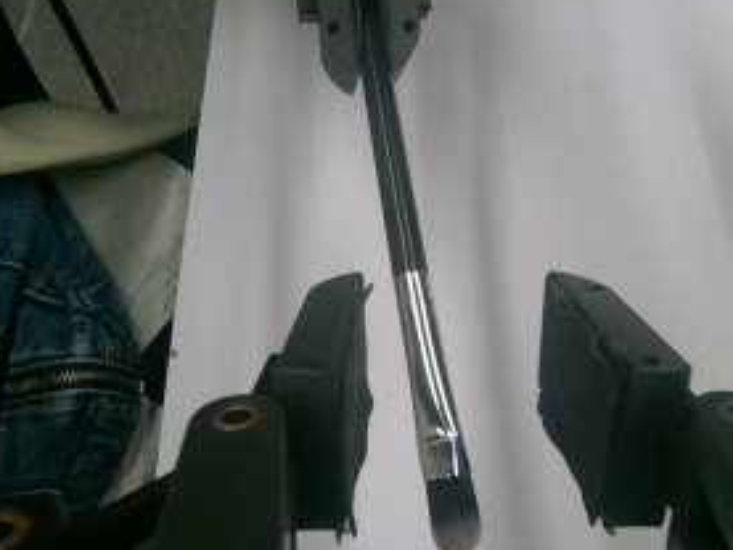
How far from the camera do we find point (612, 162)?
23.4cm

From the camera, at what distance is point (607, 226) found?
225mm

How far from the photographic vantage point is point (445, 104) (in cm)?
25.2

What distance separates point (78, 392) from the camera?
0.915ft

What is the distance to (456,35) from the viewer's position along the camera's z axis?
0.264 metres

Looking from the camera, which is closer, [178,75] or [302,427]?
[302,427]

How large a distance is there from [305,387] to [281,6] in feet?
0.833

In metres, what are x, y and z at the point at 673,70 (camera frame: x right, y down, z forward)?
(0.137, -0.091, 0.248)

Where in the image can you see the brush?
(406, 257)

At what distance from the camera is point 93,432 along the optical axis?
285 millimetres

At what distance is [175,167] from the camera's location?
1.203 feet

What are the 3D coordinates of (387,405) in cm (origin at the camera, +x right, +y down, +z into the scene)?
(0.8, 4.8, 20.9)

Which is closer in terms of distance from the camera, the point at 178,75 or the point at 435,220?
the point at 435,220

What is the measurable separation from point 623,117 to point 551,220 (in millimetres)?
60

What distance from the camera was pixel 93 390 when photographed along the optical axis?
28.4 centimetres

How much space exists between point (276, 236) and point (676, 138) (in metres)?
0.173

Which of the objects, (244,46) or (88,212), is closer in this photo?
(244,46)

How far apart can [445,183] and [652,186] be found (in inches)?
3.33
